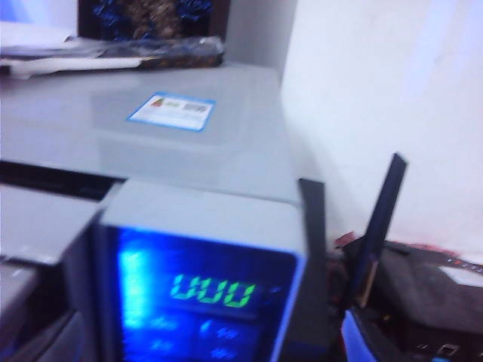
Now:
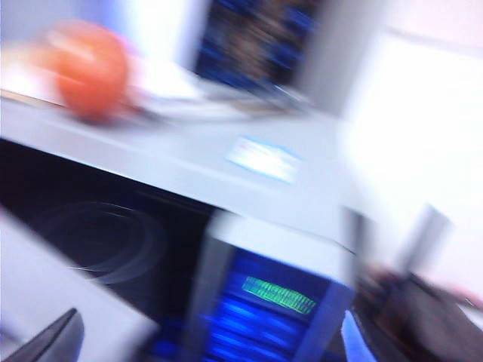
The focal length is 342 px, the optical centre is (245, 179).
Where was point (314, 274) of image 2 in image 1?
[269, 251]
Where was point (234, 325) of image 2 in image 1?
[169, 347]
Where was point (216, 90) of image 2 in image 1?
hidden
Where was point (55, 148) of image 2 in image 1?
out of view
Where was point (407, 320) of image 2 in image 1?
[391, 291]
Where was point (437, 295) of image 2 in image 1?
[418, 259]
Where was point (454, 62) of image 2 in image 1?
out of view
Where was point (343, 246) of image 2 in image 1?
[307, 208]
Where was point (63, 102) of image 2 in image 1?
out of view
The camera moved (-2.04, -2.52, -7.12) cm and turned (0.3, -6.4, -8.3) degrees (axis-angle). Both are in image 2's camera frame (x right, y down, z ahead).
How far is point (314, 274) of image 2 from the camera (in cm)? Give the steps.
Same point in image 1: (269, 251)
Lens distortion: small
Corrected for the turn = (269, 251) rotated by (-0.3, 6.4, 8.3) degrees = (297, 259)
Parallax in x = 297 − 314 = -17 px
Pixels from centre = 297 − 245 = 52 px
Depth = (focal length × move right − pixels from centre × move ahead) ÷ parallax = (342 × (-2.04) − 52 × (-7.12)) ÷ (-17) = (-697.68 − (-370.24)) ÷ (-17) = -327.44 ÷ (-17) = 19.3 cm
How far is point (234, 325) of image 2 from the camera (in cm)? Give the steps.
Same point in image 1: (169, 347)
Lens distortion: small
Corrected for the turn = (169, 347) rotated by (-0.3, 6.4, 8.3) degrees = (185, 336)
Parallax in x = 185 − 234 = -49 px
Pixels from centre = 185 − 245 = -60 px
Depth = (focal length × move right − pixels from centre × move ahead) ÷ parallax = (342 × (-2.04) − (-60) × (-7.12)) ÷ (-49) = (-697.68 − 427.2) ÷ (-49) = -1124.88 ÷ (-49) = 23.0 cm
